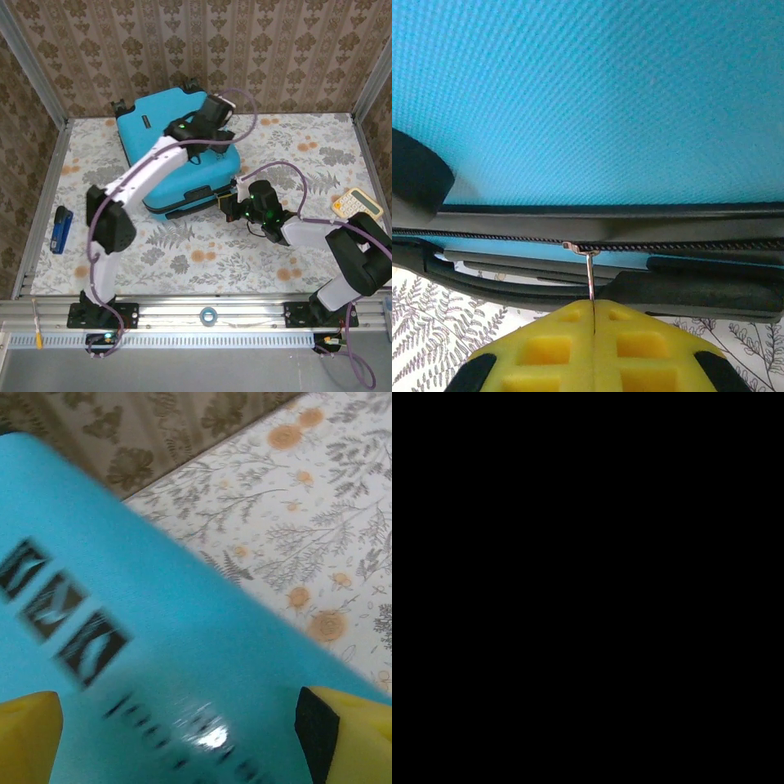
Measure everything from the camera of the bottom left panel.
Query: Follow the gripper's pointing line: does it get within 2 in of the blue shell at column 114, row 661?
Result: yes
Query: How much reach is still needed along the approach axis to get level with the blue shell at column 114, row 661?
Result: around 3 cm
